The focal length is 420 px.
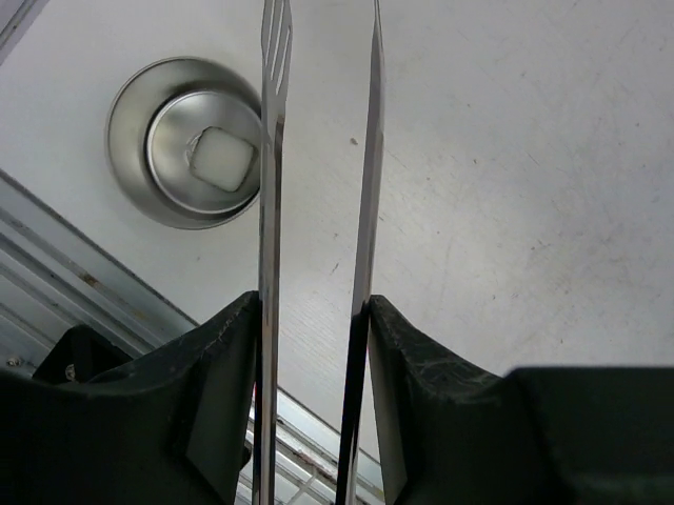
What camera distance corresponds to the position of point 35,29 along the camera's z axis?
1.061 ft

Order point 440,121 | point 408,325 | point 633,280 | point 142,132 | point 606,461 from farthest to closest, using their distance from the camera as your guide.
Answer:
point 633,280 > point 440,121 > point 142,132 > point 408,325 > point 606,461

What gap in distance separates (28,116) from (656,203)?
0.544 metres

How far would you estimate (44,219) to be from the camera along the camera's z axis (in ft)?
1.166

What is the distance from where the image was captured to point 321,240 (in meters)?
0.360

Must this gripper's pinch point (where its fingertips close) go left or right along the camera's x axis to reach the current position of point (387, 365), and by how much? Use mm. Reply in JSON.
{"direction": "right", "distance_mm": 20}

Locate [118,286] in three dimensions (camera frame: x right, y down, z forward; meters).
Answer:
(-0.188, 0.027, 0.366)

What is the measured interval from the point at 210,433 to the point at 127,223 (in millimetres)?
304

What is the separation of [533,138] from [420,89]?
107 mm

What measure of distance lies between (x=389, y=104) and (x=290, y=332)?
0.705ft

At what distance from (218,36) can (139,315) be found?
24.8cm

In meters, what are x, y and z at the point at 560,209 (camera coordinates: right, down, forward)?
(0.206, -0.042, 0.365)

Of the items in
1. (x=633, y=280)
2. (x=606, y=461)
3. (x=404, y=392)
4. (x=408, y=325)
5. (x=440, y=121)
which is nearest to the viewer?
(x=606, y=461)

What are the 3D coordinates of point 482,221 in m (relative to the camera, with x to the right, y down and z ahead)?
(0.135, -0.031, 0.363)

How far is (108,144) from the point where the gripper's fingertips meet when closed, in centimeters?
21.4

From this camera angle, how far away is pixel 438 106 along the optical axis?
34.7 centimetres

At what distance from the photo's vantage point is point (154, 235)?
35.2 cm

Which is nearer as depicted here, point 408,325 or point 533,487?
point 533,487

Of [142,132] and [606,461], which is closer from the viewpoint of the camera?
[606,461]

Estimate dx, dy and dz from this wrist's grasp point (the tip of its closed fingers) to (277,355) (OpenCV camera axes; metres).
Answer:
(-0.040, 0.071, 0.218)

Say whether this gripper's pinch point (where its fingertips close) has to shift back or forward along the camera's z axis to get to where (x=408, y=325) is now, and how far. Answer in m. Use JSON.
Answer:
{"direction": "back", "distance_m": 0.040}

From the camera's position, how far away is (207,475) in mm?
89

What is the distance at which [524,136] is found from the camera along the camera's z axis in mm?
353

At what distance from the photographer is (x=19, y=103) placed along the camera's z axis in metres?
0.331

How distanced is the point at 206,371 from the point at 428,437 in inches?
1.92

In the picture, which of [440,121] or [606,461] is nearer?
[606,461]

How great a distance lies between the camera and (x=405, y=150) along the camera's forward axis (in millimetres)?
351
